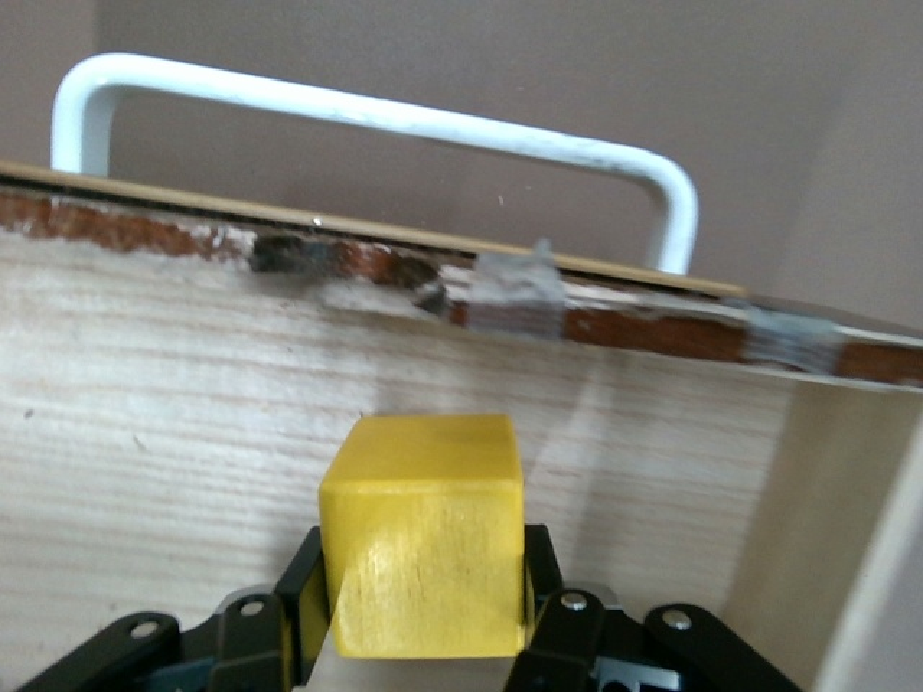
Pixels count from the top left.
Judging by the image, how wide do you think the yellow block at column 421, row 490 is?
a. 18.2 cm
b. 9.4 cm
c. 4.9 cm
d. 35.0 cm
c. 4.9 cm
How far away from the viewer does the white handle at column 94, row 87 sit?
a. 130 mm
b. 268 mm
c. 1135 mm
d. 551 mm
a. 130 mm
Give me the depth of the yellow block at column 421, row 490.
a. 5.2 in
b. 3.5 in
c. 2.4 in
a. 5.2 in
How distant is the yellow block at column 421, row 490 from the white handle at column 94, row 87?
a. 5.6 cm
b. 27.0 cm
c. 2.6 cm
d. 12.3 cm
d. 12.3 cm
